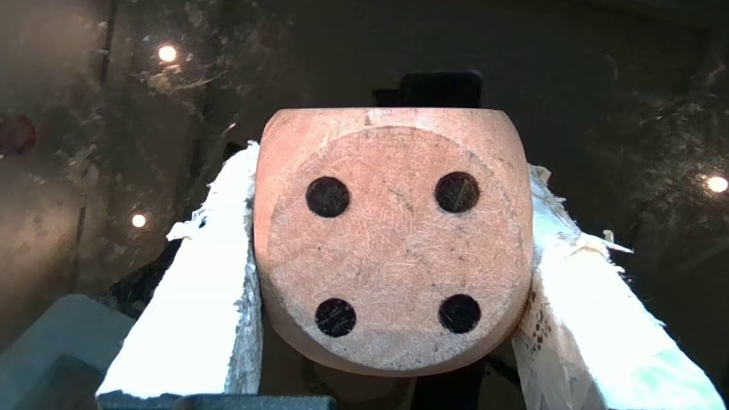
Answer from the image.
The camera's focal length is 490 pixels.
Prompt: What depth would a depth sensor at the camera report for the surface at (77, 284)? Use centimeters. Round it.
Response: 23 cm

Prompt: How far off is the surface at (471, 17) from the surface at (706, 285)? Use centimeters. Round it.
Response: 16 cm

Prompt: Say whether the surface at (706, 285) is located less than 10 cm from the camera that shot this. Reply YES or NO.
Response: NO

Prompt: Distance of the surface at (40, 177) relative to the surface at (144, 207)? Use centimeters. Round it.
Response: 6 cm

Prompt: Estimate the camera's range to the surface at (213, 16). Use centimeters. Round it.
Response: 21 cm

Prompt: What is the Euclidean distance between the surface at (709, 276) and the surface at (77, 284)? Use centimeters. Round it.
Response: 29 cm

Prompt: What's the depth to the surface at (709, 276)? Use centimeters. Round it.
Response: 22 cm

